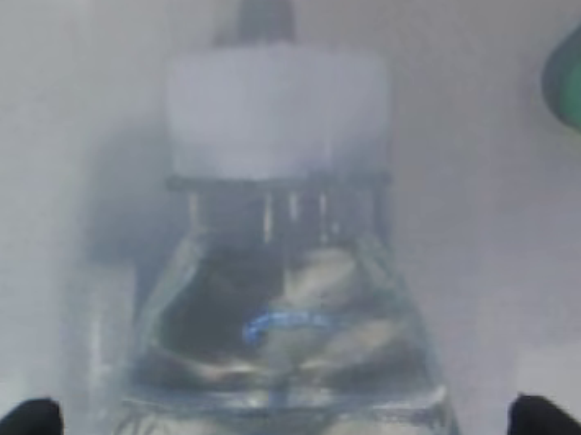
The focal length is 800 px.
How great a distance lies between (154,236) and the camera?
0.478ft

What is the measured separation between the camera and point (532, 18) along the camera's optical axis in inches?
5.78

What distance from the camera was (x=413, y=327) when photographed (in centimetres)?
15.3

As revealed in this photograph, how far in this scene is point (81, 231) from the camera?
144 mm

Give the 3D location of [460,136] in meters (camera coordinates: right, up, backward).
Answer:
(0.031, 0.015, -0.149)

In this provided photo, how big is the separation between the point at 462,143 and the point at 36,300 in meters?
0.083

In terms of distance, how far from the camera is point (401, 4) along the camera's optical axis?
0.144 m

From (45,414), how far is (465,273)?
0.082 meters

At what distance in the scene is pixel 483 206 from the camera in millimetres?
151

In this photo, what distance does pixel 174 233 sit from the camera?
0.478 ft

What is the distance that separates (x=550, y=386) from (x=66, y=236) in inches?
3.82

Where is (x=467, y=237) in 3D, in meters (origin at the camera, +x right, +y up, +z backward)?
(0.033, -0.004, -0.152)

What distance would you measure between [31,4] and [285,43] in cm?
4.4

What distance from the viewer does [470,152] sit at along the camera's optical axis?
0.491 ft
